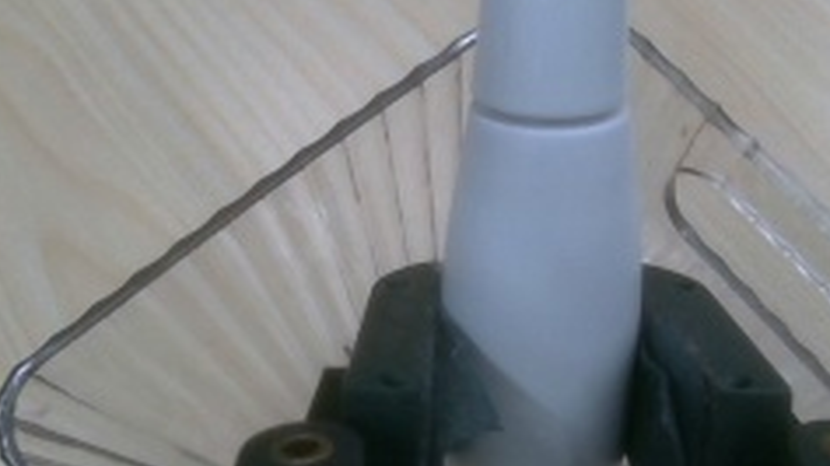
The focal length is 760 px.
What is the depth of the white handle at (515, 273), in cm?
8.5
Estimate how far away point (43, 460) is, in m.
0.19
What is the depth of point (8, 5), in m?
0.24
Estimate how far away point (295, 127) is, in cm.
22.4
